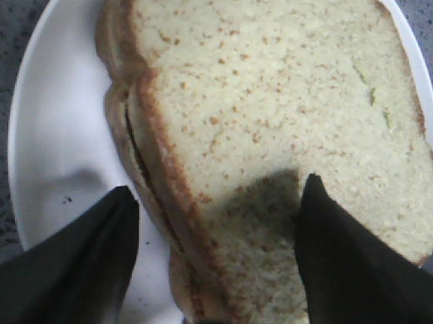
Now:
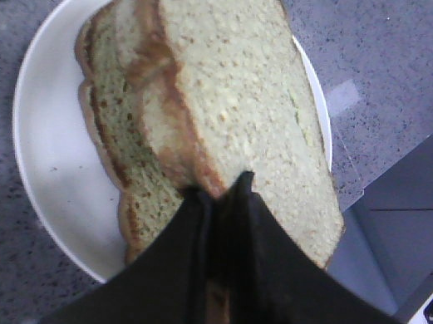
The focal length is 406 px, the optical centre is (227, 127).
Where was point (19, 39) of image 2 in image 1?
[25, 2]
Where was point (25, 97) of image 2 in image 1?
[30, 96]
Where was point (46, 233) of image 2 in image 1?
hidden
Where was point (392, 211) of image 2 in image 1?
hidden
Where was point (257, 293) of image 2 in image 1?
on the gripper
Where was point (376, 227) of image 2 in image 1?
hidden
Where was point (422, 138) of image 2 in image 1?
out of view
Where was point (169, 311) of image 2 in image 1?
on the gripper
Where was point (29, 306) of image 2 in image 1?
out of view
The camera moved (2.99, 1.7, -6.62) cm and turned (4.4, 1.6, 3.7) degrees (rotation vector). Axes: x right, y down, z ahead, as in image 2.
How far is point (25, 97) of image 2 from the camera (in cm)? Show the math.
Same point in image 1: (30, 96)
Lens distortion: small
With the camera's turn undone = (30, 96) rotated by (-4.4, -1.6, -3.7) degrees = (16, 140)
Shift in y = 140 - 97 = 43 px
Pixels from centre = 140 - 127 = 13 px
Depth = (focal length * move down - pixels from centre * move ahead) / shift = (406 * 1.7 - 13 * (-6.62)) / 43 = (690.2 - (-86.06)) / 43 = 776.26 / 43 = 18.1 cm
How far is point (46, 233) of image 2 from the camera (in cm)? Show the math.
Same point in image 1: hidden, so can't triangulate
Estimated depth: about 19.4 cm
